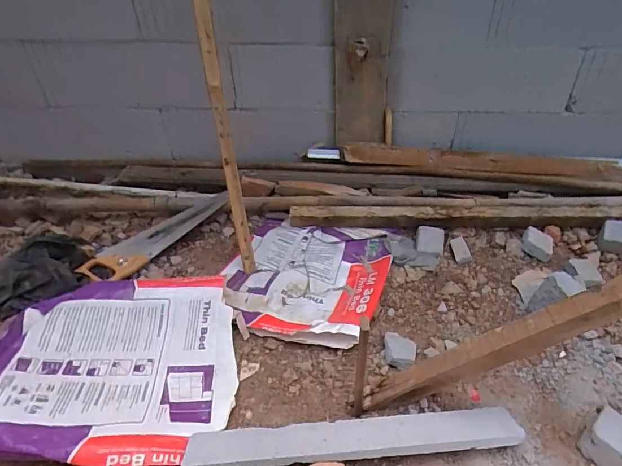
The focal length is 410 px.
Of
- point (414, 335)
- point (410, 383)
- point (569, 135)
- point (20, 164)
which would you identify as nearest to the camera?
point (410, 383)

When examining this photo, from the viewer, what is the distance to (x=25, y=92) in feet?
4.440

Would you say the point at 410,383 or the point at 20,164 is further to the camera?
the point at 20,164

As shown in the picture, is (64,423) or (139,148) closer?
(64,423)

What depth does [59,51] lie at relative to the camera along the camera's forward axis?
1.273 m

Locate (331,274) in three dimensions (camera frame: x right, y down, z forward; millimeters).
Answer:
(58, 111, 1101)

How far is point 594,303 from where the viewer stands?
623 millimetres

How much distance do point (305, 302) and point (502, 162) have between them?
79.6 centimetres

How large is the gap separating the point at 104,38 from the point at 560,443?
4.876ft

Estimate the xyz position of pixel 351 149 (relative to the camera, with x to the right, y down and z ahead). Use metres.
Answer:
(0.129, -0.262, 1.297)

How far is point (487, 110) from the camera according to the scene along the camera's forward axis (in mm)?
1267

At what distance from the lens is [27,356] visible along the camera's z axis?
867 mm

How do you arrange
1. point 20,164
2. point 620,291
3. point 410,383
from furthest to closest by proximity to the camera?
point 20,164 > point 410,383 > point 620,291

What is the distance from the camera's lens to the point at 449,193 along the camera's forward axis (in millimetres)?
1284

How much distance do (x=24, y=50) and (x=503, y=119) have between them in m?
1.470

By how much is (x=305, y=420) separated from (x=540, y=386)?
494mm

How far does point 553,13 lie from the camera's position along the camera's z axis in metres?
1.035

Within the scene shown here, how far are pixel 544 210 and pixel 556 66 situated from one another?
1.353 feet

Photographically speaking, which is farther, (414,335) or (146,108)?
(146,108)

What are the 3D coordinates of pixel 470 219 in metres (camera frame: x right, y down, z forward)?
(0.467, -0.040, 1.179)

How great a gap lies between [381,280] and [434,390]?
0.331 metres

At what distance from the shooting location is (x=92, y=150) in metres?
1.445

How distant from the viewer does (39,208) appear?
130.8 cm
